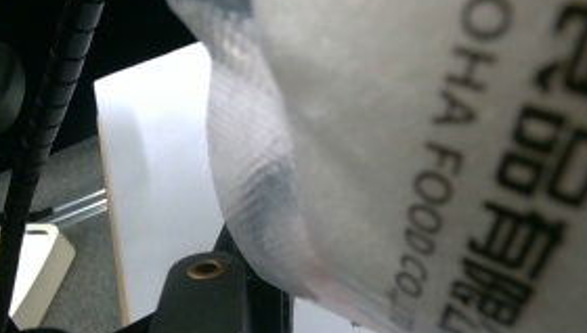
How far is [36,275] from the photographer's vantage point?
1021 millimetres

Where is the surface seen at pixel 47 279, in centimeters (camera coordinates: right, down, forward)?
(-55.0, 25.5, 105.0)

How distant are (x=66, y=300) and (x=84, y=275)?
6.7cm

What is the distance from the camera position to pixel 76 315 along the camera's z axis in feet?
3.388

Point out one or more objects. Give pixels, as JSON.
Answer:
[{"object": "pouch", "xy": [466, 122]}]

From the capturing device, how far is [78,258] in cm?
114.2

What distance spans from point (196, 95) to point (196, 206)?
10.6cm

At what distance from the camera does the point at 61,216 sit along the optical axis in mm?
1232

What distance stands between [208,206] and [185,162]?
1.69 inches

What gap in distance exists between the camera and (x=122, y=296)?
0.782 feet

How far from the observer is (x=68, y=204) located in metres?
1.260

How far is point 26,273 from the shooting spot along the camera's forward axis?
3.379 feet

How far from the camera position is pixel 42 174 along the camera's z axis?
136.6 centimetres

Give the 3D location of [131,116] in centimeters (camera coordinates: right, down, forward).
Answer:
(-11.7, -3.7, 34.1)
